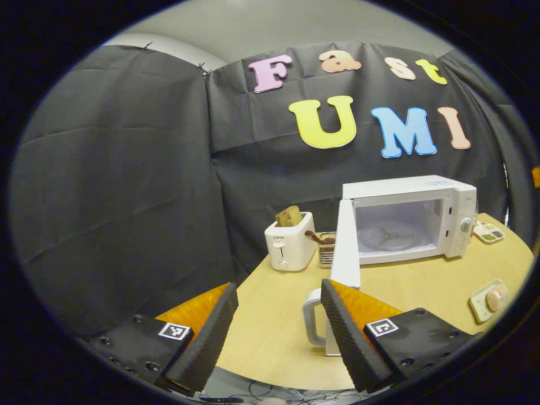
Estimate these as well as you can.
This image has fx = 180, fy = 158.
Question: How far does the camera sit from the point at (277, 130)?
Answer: 34.4 in.

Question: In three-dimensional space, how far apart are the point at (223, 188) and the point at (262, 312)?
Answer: 29.8 in.

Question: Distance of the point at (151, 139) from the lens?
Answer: 25.0 in.

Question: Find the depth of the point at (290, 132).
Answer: 33.7 in.

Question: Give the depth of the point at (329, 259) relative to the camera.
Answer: 21.8 in.

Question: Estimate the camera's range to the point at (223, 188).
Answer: 38.4 in.

